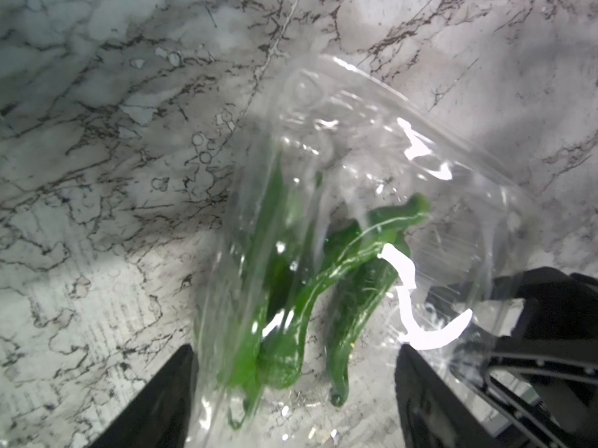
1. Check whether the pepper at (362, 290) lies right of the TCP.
Yes
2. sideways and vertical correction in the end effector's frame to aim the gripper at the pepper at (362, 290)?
3.9 centimeters to the right; 2.9 centimeters down
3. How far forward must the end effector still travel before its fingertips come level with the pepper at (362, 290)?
5.8 centimeters
